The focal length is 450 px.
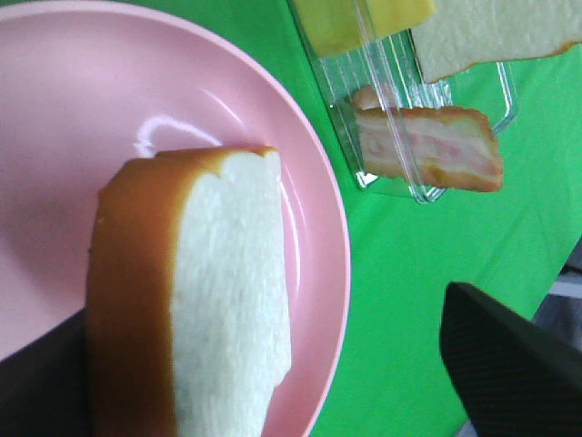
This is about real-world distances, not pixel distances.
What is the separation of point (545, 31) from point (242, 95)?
18.2 cm

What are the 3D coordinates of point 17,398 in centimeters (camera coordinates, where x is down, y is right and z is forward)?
(3.1, -4.2, 7.0)

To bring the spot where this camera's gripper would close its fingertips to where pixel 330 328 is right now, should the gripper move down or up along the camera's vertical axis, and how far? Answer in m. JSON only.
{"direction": "down", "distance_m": 0.035}

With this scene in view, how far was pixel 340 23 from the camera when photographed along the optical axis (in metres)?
0.230

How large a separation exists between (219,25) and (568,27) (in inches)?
7.48

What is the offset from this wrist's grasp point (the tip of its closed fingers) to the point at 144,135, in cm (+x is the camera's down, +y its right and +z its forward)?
(-5.8, -5.9, 6.3)

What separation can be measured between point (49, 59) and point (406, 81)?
9.25 inches

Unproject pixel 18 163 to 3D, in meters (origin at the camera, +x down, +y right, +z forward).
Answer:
(-0.012, -0.094, 0.157)

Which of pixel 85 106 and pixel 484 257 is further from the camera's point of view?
pixel 484 257

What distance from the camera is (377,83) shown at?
0.228 meters

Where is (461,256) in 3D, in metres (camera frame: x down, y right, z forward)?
(0.047, 0.139, 0.366)

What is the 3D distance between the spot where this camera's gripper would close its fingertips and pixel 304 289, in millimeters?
115

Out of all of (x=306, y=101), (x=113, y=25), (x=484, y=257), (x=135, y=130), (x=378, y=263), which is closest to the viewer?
(x=113, y=25)

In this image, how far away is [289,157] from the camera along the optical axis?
21.9 centimetres

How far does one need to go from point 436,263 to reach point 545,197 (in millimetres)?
214

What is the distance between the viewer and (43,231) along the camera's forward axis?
0.164 m

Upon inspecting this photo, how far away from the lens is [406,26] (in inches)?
8.02

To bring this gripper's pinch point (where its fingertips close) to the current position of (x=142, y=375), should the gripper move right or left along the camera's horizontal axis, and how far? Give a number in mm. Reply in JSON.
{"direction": "left", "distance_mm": 24}

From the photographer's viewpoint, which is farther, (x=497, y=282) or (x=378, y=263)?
(x=497, y=282)

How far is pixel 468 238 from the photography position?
1.226 ft

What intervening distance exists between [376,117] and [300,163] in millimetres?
55

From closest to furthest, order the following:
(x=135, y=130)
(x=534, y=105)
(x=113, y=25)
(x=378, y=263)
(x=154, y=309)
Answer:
(x=154, y=309)
(x=113, y=25)
(x=135, y=130)
(x=378, y=263)
(x=534, y=105)

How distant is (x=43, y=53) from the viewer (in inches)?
5.92

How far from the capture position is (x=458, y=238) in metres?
0.364

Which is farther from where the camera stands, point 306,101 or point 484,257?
point 484,257

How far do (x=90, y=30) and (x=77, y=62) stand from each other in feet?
0.043

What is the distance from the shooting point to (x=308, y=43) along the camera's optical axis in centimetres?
25.2
